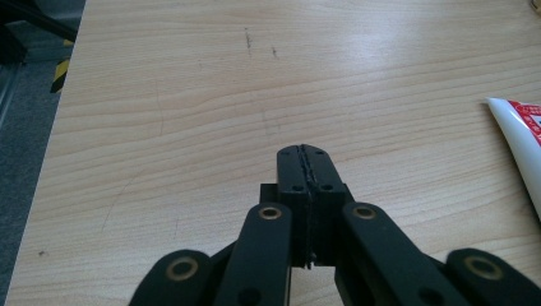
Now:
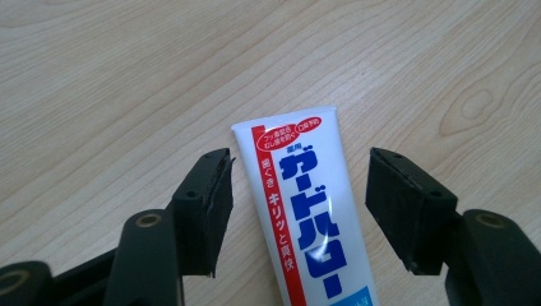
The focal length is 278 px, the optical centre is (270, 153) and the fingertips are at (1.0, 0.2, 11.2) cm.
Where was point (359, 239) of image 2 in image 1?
out of view
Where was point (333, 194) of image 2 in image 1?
out of view
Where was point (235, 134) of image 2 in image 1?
[490, 102]
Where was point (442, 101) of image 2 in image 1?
out of view
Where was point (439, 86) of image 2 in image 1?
out of view
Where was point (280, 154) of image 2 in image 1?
[538, 119]
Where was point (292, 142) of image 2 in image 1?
out of view
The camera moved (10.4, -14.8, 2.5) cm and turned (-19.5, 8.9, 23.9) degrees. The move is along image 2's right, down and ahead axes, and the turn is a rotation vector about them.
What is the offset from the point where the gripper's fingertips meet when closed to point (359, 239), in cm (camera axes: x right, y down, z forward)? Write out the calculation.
Match in image 1: out of view, so can't triangulate
Depth ≈ 13.2 cm
Right of the camera = (x - centre x) × depth / focal length = (359 - 270) × 13.2 / 278 = 4.2 cm
Down from the camera = (y - centre y) × depth / focal length = (239 - 153) × 13.2 / 278 = 4.1 cm
Offset = (right, down, depth) - fingertips = (4.2, 4.1, 13.2) - (1.0, 0.2, 11.2) = (3.2, 3.9, 2.0) cm
Between the fingers? no
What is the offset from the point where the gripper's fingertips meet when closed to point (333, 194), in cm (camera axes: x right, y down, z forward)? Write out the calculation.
Match in image 1: out of view, so can't triangulate
Depth ≈ 13.6 cm
Right of the camera = (x - centre x) × depth / focal length = (333 - 270) × 13.6 / 278 = 3.1 cm
Down from the camera = (y - centre y) × depth / focal length = (194 - 153) × 13.6 / 278 = 2.0 cm
Offset = (right, down, depth) - fingertips = (3.1, 2.0, 13.6) - (1.0, 0.2, 11.2) = (2.1, 1.8, 2.4) cm
Between the fingers? no
